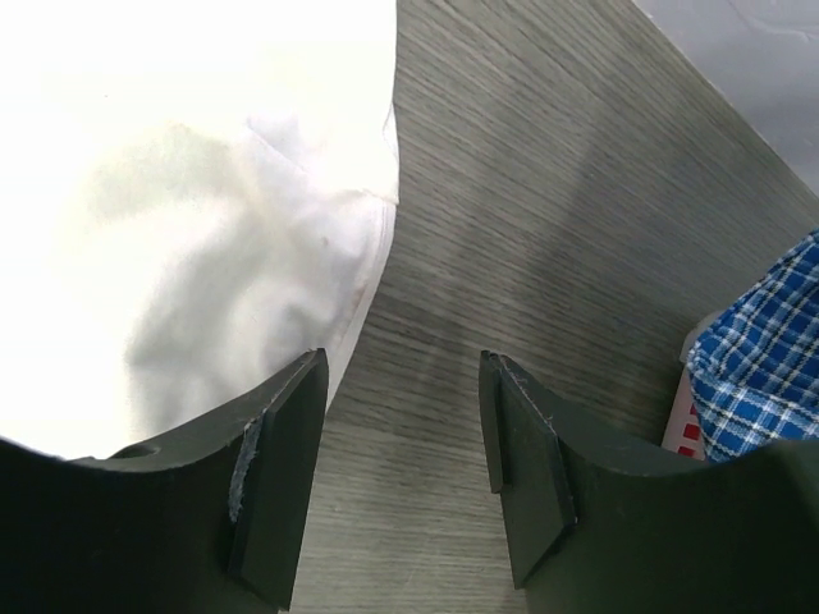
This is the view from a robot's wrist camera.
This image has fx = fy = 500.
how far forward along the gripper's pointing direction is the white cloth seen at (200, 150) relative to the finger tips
Approximately 3.9cm
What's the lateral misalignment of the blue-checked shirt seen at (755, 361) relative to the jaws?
8.4cm right
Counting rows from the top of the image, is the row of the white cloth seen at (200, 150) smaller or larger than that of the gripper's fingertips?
Smaller
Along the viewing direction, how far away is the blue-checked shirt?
Approximately 11.6cm
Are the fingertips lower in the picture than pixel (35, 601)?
No
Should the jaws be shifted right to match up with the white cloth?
No
